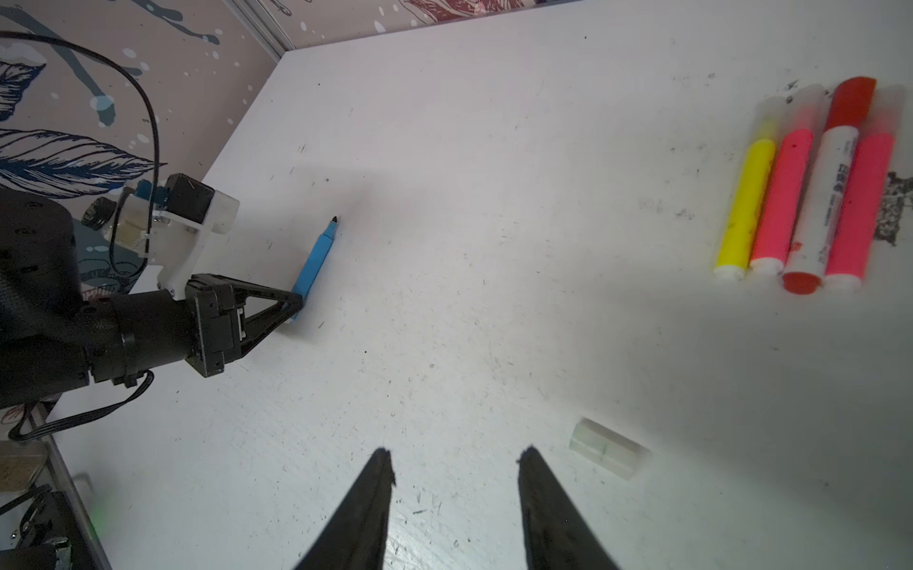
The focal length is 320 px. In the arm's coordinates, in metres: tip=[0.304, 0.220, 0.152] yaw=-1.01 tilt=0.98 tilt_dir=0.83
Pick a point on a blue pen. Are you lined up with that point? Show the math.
Blue pen: pixel (321, 248)
Spot straight below the gripper: (532, 456)
Error right in the picture ≈ -0.213 m
Error up in the picture ≈ 0.195 m
Picture right, in the arm's axes = (cos(yaw), sin(yaw)) = (cos(-1.01), sin(-1.01)) = (0.532, -0.847)
Picture up, in the arm's axes = (-sin(yaw), cos(yaw)) = (0.847, 0.532)
Move = error right × picture right + error up × picture up = -0.213 × (0.532, -0.847) + 0.195 × (0.847, 0.532) = (0.052, 0.284) m
New position = tip + move = (0.304, 0.220) + (0.052, 0.284) = (0.356, 0.504) m
Length of the move = √(0.052² + 0.284²) = 0.289 m
Lined up (within 0.02 m)? 0.289 ≥ 0.02, so no
